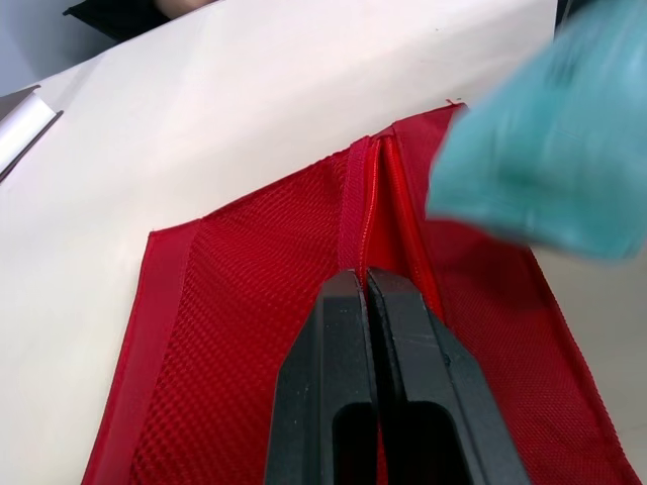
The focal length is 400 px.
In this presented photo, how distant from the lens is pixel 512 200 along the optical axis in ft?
0.258

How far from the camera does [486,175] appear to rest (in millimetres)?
80

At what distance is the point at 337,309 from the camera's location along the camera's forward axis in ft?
0.236

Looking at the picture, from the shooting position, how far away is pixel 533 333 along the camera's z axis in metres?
0.110

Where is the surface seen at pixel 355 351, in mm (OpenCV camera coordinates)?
(5, 17, 64)

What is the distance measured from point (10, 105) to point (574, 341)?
544 mm

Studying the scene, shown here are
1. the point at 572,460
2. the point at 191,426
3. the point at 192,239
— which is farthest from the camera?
the point at 192,239

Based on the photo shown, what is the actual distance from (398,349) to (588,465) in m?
0.064

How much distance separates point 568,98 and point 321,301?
0.192 feet

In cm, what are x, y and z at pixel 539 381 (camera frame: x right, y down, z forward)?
(5.6, 3.6, 10.4)

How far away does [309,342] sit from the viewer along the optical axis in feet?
0.225

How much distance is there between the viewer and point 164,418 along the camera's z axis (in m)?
0.136

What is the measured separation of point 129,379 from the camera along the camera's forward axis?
0.161 meters

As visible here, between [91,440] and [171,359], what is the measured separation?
1.85 inches

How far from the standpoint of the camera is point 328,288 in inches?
3.13

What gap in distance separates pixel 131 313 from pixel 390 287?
150 millimetres

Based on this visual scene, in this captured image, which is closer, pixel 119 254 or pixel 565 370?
pixel 565 370

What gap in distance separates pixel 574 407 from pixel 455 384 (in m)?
0.060

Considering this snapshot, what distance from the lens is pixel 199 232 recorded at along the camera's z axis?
0.195m

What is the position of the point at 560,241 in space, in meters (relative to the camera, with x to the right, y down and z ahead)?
(0.044, -0.001, 0.075)

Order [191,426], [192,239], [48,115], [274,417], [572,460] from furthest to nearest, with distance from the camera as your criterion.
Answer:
[48,115]
[192,239]
[191,426]
[572,460]
[274,417]

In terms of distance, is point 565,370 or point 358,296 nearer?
point 358,296

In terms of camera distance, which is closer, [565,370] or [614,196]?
[614,196]
